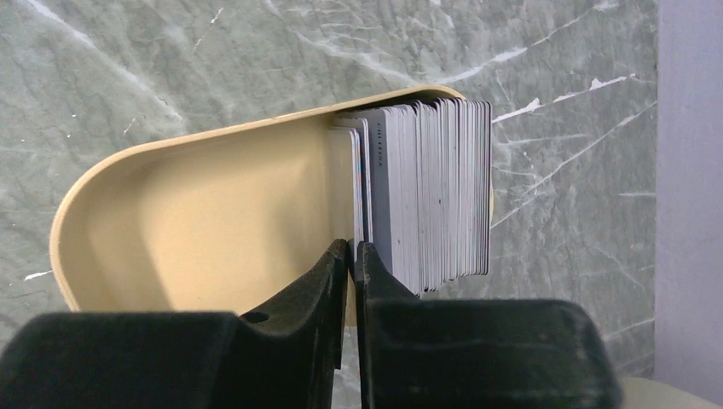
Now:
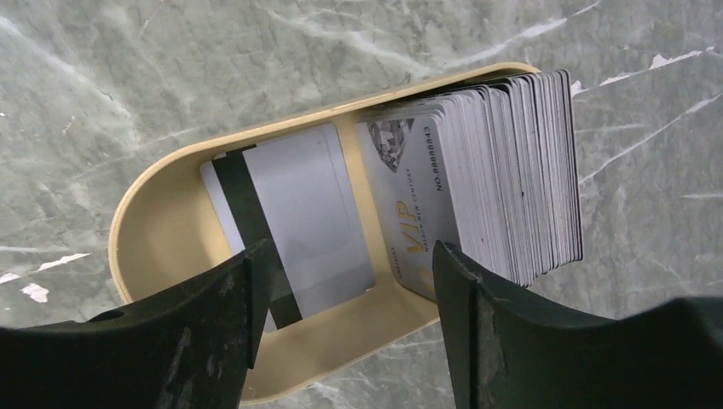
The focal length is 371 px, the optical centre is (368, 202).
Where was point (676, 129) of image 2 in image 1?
[611, 138]
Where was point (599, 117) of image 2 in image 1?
[554, 127]
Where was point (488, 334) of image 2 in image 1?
on the gripper
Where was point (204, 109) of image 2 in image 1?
[243, 114]
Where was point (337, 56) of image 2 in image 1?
[351, 73]
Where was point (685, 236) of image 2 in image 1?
[622, 228]
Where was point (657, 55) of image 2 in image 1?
[595, 79]
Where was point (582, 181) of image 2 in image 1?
[542, 180]
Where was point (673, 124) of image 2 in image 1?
[609, 135]
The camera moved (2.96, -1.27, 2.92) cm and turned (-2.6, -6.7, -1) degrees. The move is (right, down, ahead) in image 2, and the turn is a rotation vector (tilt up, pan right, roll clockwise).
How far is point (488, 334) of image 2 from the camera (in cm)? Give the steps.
In image 1: it moves with the camera, so can't triangulate
Depth ≈ 8.1 cm
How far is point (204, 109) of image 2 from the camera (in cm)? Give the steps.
In image 1: (243, 114)
Lens distortion: small
With the camera's turn undone = (243, 114) rotated by (2.6, 6.7, 1) degrees = (290, 97)
Parallax in x = 290 - 204 = 86 px
Pixels from centre = 290 - 368 = -78 px
Depth = (focal length · move right - pixels from centre · move ahead) / parallax = (371 · 2.96 - (-78) · 2.92) / 86 = (1098.16 - (-227.76)) / 86 = 1325.92 / 86 = 15.4 cm
